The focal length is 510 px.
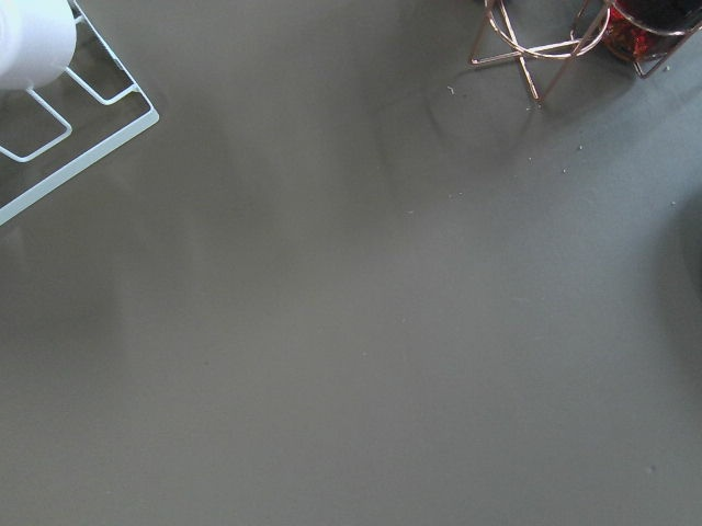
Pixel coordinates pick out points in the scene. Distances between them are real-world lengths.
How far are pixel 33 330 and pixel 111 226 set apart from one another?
0.088m

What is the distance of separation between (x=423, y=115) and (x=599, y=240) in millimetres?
160

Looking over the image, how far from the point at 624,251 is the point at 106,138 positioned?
0.390 m

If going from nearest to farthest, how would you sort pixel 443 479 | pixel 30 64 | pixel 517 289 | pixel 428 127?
pixel 30 64
pixel 443 479
pixel 517 289
pixel 428 127

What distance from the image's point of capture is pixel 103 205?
37.0 centimetres

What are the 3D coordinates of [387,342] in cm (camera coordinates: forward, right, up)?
(35.2, 2.5, -5.3)

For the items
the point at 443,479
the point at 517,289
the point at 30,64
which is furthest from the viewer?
the point at 517,289

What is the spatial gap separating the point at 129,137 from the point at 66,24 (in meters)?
0.090

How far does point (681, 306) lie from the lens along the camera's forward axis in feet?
1.189

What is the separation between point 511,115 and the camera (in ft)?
1.291

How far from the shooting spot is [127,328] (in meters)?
0.350

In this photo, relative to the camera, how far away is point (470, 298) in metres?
0.360

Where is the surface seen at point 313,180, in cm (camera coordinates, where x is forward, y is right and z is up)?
(37.8, -2.8, 6.4)

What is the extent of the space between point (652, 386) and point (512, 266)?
123mm

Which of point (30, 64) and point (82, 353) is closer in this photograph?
point (30, 64)

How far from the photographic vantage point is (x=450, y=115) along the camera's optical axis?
1.287 feet

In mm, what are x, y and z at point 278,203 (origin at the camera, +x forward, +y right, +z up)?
(373, -54, 46)

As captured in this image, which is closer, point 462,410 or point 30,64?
point 30,64

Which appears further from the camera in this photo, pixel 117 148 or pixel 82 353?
pixel 117 148

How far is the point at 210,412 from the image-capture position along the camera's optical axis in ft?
1.111

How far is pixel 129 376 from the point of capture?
13.50 inches

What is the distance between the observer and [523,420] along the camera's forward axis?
1.123 ft

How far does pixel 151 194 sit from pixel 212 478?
202mm
